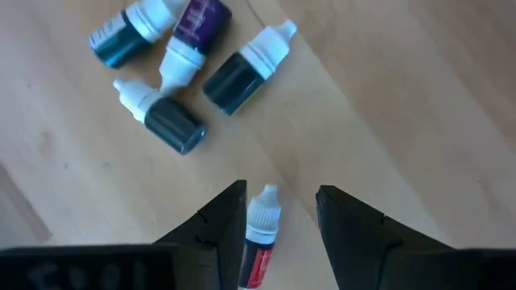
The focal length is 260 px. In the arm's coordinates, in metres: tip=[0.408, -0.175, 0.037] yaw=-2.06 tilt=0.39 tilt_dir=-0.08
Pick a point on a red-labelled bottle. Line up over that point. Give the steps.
Red-labelled bottle: pixel (260, 241)
Spot straight below the gripper: (287, 186)
Gap right in the picture ≈ -0.012 m
Gap up in the picture ≈ -0.024 m
Picture right, in the arm's axes = (cos(yaw), sin(yaw)) = (cos(-2.06), sin(-2.06)) = (-0.470, -0.883)
Picture up, in the arm's axes = (-sin(yaw), cos(yaw)) = (0.883, -0.470)
Move = gap right × picture right + gap up × picture up = -0.012 × (-0.470, -0.883) + (-0.024) × (0.883, -0.470) = (-0.016, 0.022) m
Goal = tip + move = (0.408, -0.175) + (-0.016, 0.022) = (0.392, -0.153) m
Length of the move = √((-0.016)² + 0.022²) = 0.027 m
Already lined up (within 0.02 m)? 0.027 ≥ 0.02, so no
